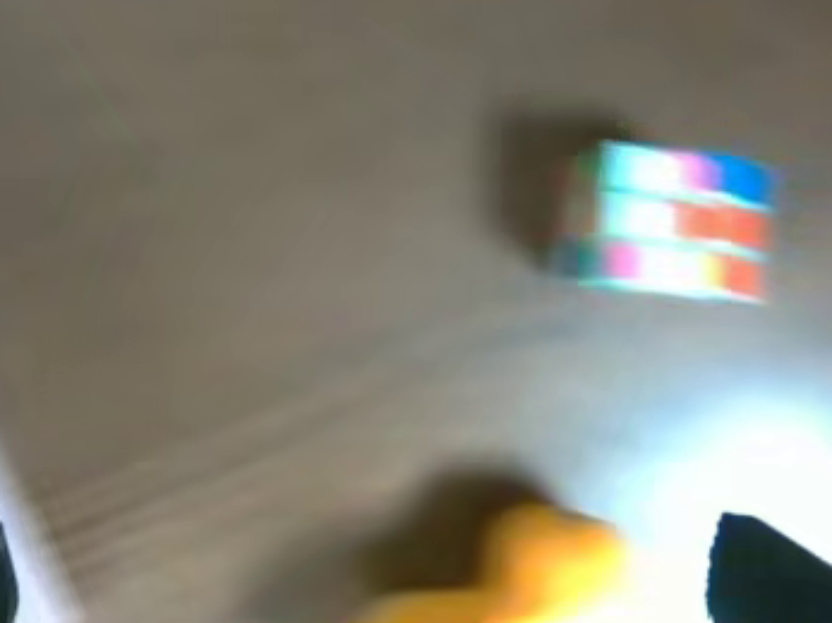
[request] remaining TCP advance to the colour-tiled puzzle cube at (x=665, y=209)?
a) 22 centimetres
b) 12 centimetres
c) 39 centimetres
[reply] a
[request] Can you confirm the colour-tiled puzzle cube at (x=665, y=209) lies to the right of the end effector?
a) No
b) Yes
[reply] b
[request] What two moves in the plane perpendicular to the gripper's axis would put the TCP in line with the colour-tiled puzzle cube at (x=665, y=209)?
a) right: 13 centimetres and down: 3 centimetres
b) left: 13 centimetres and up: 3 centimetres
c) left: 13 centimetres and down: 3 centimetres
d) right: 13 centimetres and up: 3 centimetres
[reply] a
